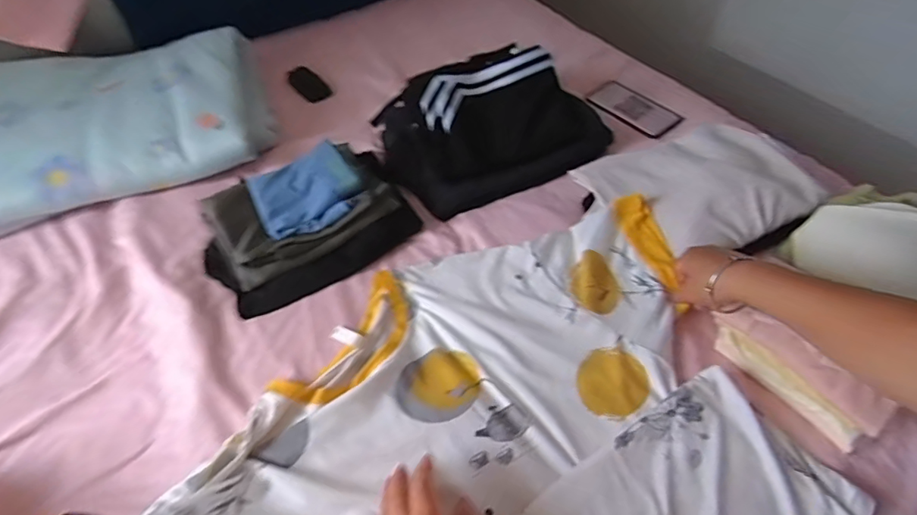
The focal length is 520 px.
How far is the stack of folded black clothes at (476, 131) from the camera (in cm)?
81.9
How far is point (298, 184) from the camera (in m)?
0.71
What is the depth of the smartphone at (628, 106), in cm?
93.3
